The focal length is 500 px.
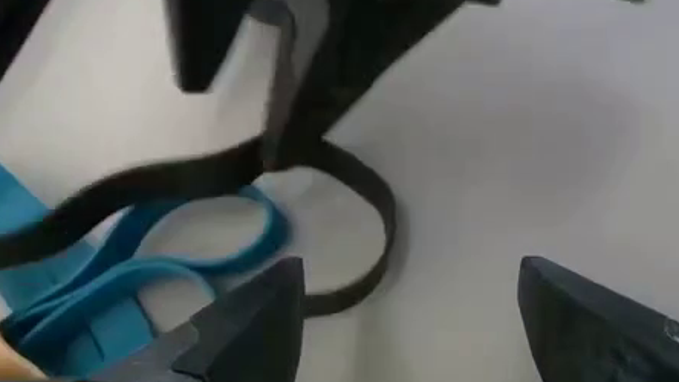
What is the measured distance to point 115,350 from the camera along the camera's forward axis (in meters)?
0.153

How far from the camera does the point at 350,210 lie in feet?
0.540

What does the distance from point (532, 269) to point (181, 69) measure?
128 mm

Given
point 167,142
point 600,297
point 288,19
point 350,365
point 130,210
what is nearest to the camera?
point 600,297

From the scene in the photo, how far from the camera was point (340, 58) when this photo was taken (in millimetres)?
123

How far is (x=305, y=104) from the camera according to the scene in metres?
0.131

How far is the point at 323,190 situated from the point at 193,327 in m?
0.101

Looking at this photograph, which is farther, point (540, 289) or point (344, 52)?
point (344, 52)

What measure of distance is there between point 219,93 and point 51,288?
0.091 m

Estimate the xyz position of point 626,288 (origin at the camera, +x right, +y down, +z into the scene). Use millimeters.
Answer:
(81, 27, 134)

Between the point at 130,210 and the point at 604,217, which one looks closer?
the point at 604,217

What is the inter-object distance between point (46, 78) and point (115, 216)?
91 mm

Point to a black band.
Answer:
(329, 222)

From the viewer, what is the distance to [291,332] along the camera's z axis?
9.3 centimetres

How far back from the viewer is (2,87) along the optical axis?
23.0 cm

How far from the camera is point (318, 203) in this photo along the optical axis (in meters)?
0.168

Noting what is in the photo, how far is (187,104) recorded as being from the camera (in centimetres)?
20.1

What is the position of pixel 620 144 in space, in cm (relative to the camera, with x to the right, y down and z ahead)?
(8.9, -1.5, 15.2)
